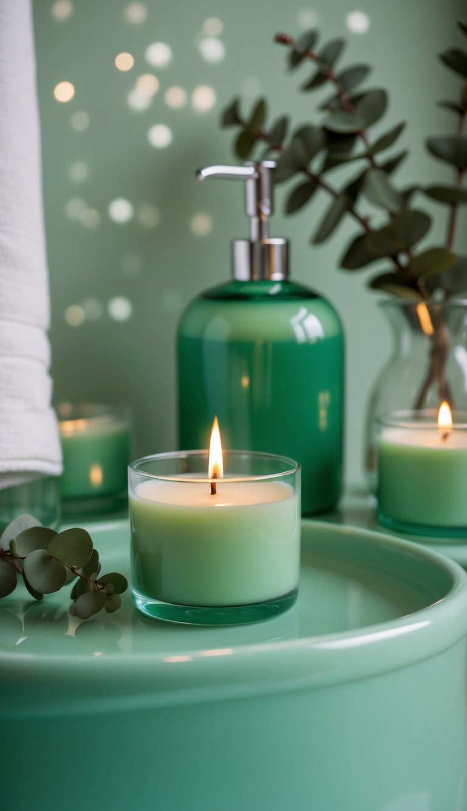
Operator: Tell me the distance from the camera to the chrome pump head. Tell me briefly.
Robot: Close to 28.0 inches.
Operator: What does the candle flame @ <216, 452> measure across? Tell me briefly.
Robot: Around 0.2 inches across.
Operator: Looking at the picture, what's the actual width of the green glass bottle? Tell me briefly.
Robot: Around 3.7 inches across.
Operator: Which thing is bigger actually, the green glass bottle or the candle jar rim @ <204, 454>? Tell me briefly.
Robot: Looks like the green glass bottle.
